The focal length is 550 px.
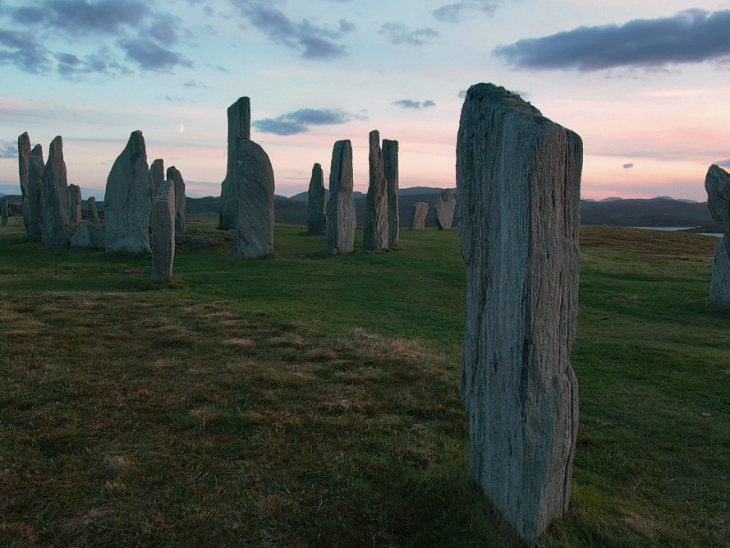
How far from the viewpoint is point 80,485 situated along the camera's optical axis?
4.26 meters

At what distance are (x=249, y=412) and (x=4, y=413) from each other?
2409 mm

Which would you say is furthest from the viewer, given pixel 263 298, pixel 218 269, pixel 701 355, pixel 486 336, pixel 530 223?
pixel 218 269

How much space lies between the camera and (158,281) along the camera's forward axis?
13.1m

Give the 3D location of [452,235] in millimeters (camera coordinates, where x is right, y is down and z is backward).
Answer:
(4569, -2031, -29131)

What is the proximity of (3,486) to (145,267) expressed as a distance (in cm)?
1237

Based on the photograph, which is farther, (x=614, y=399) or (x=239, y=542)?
(x=614, y=399)

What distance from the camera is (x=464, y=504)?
409 centimetres

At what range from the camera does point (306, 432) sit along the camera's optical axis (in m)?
5.32

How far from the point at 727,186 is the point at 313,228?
19389mm

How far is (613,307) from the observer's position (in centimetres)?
1224

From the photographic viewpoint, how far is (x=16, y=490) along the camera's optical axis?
4.18 metres

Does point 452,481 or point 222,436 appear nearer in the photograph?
point 452,481

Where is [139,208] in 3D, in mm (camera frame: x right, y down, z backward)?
(-7230, -2103, -17585)

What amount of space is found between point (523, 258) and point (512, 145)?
29.1 inches

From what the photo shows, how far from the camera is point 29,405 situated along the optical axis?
5.70 meters

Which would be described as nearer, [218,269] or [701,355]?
[701,355]

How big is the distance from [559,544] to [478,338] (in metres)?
1.47

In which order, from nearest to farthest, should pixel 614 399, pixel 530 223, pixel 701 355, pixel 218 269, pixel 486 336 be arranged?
1. pixel 530 223
2. pixel 486 336
3. pixel 614 399
4. pixel 701 355
5. pixel 218 269

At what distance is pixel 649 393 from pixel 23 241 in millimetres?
21299

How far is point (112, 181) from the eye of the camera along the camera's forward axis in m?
17.9

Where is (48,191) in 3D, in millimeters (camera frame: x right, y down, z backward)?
(-10952, -2873, -18985)

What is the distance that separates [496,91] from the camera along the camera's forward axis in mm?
4186
